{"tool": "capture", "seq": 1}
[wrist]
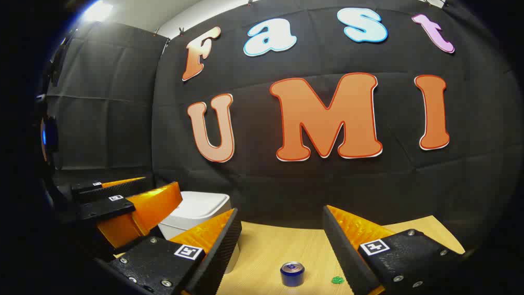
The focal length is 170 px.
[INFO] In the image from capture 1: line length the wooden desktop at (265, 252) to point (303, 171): 39 centimeters
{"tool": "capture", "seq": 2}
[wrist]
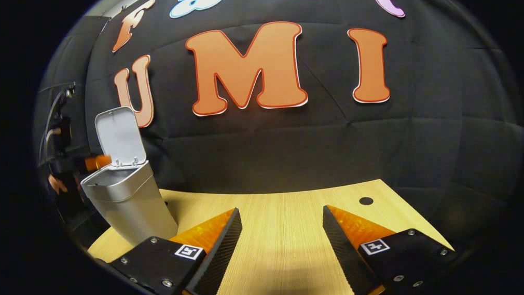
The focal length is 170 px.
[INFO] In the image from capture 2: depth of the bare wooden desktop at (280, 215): 55 centimeters
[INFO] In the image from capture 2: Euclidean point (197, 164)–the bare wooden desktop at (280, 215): 38 centimeters
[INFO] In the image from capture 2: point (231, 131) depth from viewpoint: 54 centimeters
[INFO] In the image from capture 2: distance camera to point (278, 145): 57 centimeters
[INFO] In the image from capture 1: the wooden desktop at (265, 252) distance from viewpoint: 52 centimeters
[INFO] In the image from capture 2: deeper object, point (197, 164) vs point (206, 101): point (197, 164)
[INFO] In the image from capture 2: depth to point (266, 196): 68 centimeters
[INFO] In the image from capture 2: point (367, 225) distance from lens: 9 centimeters
